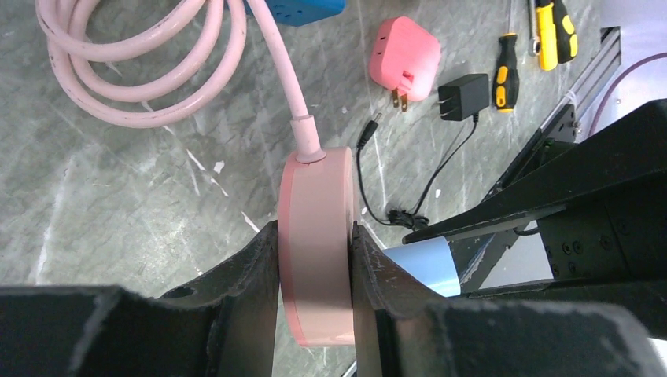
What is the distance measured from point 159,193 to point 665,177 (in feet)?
0.80

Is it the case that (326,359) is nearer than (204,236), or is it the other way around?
(204,236)

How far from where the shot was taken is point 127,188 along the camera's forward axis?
20.0 centimetres

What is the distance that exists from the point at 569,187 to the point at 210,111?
19.8 cm

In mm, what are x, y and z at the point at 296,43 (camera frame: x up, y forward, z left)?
(105, 241, 25)

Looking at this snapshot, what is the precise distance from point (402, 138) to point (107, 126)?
0.24m

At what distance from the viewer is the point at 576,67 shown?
50.9cm

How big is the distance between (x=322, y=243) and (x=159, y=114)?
9.4cm

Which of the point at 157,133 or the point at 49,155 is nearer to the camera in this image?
the point at 49,155

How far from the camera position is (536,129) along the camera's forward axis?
47.6 centimetres

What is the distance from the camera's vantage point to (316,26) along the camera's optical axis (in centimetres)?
24.7

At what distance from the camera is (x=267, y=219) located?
26.0cm

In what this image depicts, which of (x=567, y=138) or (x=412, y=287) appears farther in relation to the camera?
(x=567, y=138)

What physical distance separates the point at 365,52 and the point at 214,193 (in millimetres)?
164

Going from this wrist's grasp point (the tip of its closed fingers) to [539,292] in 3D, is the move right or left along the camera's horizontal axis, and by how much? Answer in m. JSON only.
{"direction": "right", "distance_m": 0.092}

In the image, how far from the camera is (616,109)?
645mm

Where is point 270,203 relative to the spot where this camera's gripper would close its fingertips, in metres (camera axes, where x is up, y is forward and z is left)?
(0.007, 0.109, 0.041)

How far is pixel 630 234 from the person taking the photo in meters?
0.14

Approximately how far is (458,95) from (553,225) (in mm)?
185

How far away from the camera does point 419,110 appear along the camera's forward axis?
330 mm

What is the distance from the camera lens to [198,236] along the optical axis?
0.760ft

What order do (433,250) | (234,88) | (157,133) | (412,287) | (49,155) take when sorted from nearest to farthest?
(412,287)
(433,250)
(49,155)
(157,133)
(234,88)

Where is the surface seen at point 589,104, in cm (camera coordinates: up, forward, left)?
(14.6, 56.6, -43.3)

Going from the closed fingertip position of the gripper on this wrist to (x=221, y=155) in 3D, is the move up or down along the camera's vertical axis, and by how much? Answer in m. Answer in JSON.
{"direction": "up", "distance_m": 0.041}

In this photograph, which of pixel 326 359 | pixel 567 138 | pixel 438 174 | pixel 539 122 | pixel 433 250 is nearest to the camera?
pixel 433 250

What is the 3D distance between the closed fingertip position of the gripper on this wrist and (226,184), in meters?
0.11

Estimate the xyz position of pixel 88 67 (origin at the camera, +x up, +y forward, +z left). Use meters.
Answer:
(0.059, 0.159, 0.116)
